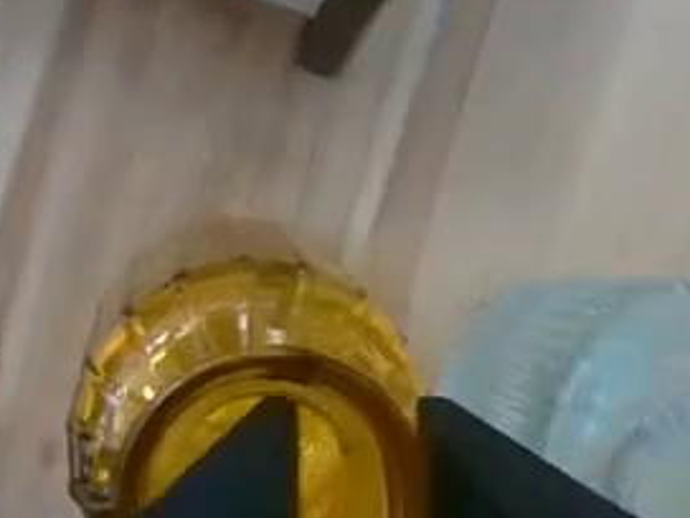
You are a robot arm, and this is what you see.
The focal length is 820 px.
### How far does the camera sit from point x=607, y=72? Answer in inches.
8.1 inches.

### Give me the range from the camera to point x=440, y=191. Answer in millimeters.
201 millimeters.

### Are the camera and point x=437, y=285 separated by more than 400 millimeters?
No.

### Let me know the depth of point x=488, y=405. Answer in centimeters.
17.8 centimeters.

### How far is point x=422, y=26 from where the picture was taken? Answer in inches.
7.9 inches.

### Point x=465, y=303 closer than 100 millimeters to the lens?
No.

